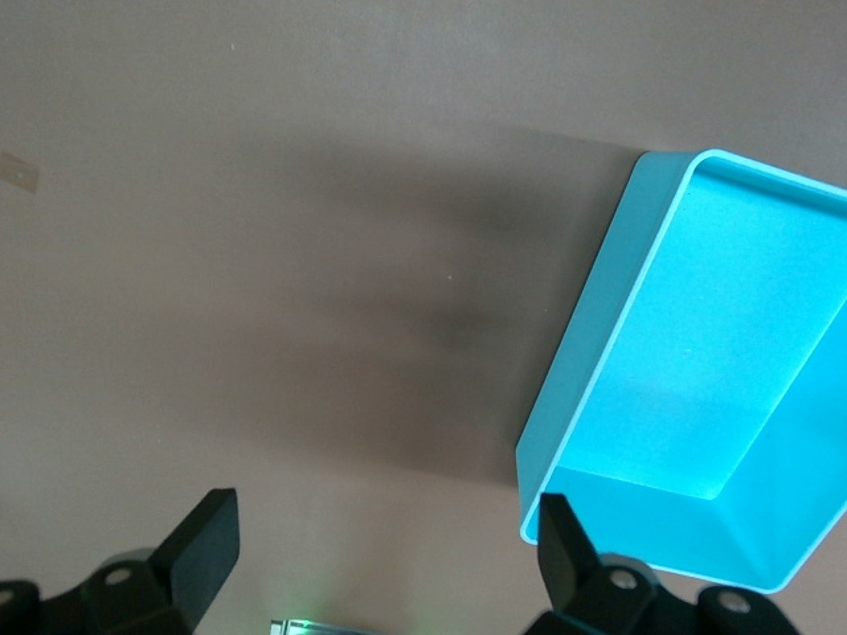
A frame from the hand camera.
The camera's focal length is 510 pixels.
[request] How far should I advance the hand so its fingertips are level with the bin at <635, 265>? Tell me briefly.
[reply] Approx. 18.2 centimetres.
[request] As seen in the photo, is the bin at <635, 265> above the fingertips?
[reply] Yes.
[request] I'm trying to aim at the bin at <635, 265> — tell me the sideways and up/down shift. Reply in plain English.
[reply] Needs 15.1 centimetres to the right and 7.5 centimetres up to point at the bin at <635, 265>.
